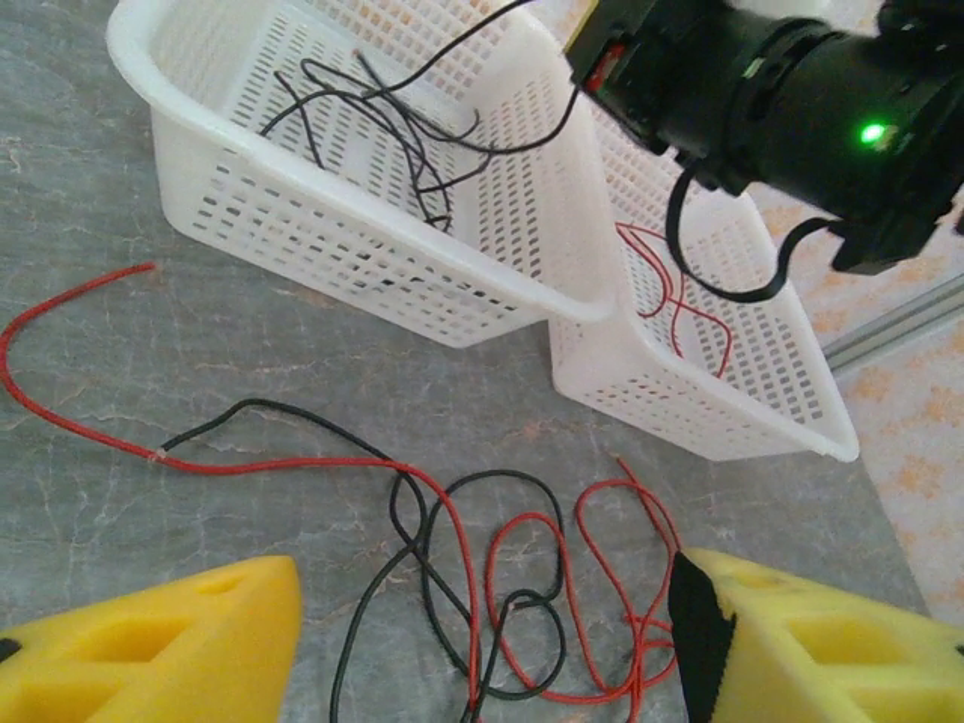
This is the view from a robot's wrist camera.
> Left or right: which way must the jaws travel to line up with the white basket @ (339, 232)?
left
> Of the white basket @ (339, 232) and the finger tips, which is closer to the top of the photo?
the white basket @ (339, 232)
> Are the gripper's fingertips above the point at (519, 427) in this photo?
no
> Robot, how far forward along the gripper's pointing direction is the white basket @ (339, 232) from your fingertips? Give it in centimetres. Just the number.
20.8
